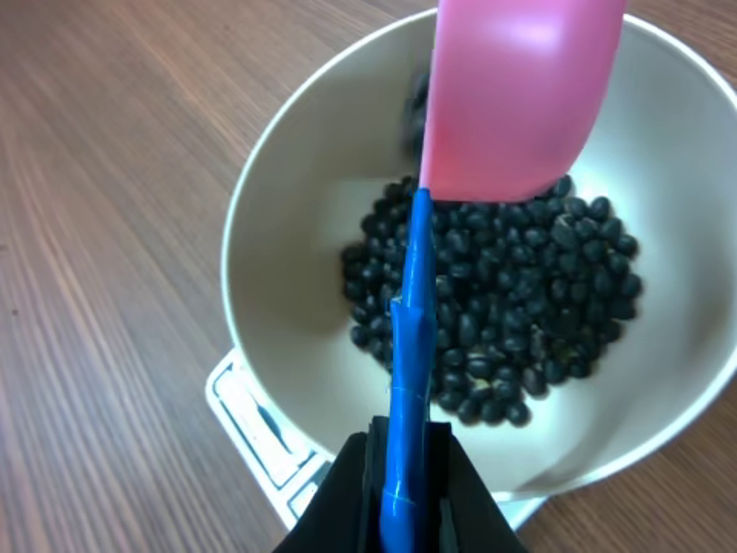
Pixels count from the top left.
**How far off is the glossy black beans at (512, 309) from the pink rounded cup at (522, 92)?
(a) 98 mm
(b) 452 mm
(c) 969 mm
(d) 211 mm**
a

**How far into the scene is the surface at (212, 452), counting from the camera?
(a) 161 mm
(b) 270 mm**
b

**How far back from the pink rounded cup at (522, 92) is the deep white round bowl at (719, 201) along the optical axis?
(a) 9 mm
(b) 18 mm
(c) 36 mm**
c

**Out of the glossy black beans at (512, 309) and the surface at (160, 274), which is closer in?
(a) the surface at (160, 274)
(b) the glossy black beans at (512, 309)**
b

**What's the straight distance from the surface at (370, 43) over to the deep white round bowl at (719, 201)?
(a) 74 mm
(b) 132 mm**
b

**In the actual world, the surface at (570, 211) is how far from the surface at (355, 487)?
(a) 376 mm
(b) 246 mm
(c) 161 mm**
c

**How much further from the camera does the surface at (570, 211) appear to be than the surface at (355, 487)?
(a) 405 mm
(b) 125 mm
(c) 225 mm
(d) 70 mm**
b

